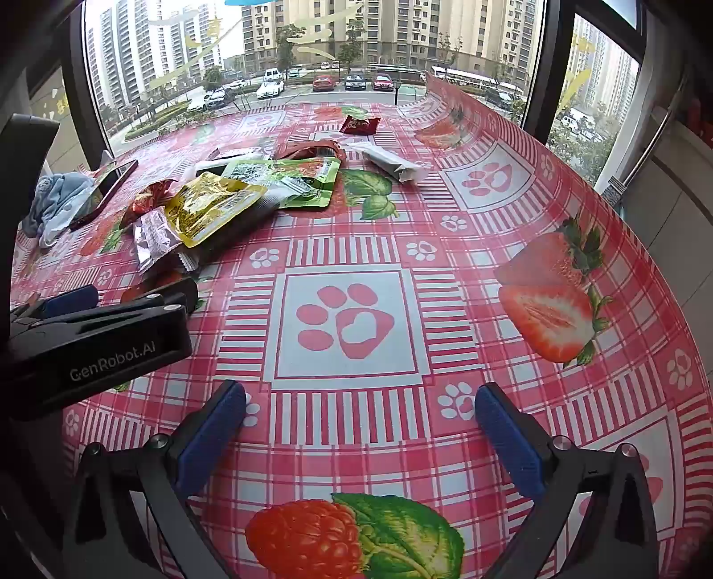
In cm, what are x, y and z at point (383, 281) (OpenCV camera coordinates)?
(1.7, -1.3, 17.7)

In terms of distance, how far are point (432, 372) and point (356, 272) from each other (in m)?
0.081

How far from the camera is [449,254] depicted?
0.195 metres

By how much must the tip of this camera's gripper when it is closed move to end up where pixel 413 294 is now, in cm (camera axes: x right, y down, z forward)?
(3.4, -4.1, 4.2)

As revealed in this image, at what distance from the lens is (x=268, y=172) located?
0.248 m

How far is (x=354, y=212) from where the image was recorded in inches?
8.71

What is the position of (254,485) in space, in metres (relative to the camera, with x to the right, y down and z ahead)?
(-0.048, 0.085, 0.100)

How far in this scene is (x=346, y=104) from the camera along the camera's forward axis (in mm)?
461

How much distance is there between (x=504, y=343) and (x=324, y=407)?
0.112m

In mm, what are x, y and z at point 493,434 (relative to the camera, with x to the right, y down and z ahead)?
(54, 53, 92)

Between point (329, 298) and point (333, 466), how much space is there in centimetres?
9.7

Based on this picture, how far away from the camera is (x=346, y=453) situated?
11.4 centimetres

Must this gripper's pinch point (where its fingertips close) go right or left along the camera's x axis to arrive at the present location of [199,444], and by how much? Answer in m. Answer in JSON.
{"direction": "left", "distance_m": 0.052}

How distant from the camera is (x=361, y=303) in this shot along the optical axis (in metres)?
0.166

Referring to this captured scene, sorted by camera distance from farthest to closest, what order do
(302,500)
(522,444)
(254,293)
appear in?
(254,293), (302,500), (522,444)

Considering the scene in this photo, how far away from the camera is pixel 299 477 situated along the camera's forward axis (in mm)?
105

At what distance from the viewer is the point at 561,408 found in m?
0.123

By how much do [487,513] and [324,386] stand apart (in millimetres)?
108

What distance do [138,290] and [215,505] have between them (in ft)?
0.548

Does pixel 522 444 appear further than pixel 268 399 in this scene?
No

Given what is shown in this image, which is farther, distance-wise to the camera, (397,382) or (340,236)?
(340,236)

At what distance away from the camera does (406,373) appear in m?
0.140

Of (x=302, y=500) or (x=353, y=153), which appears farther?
(x=353, y=153)

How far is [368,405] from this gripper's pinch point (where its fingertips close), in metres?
0.015

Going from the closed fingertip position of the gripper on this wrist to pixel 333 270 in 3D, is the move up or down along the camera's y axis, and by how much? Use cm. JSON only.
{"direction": "up", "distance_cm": 5.7}

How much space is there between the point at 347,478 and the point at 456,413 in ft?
0.206

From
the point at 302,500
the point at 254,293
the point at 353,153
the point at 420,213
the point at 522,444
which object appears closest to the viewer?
the point at 522,444
